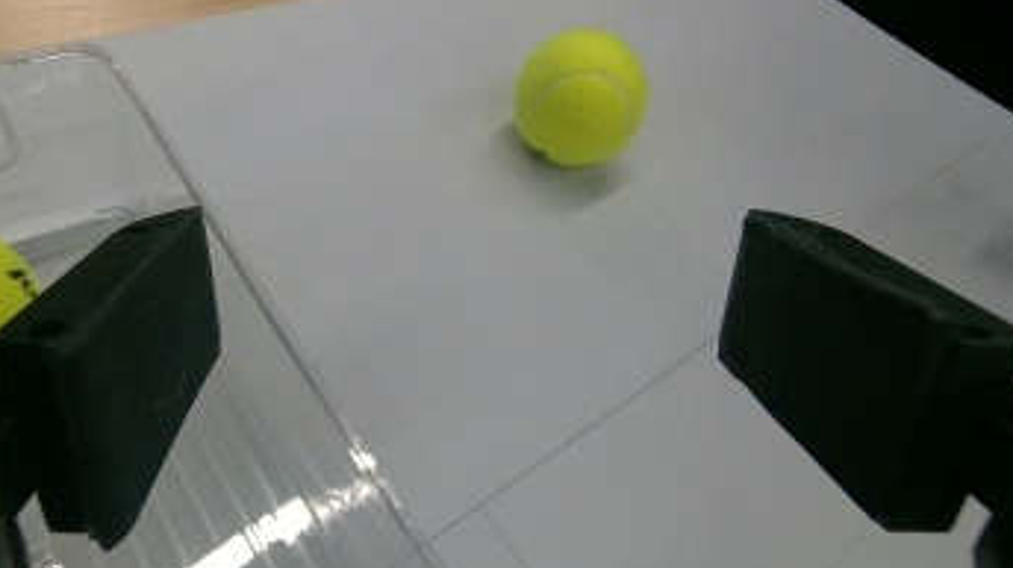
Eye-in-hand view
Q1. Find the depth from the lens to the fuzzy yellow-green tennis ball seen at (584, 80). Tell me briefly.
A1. Looks like 29.5 cm.

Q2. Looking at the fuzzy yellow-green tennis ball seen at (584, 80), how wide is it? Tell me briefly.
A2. Maybe 6.1 cm.

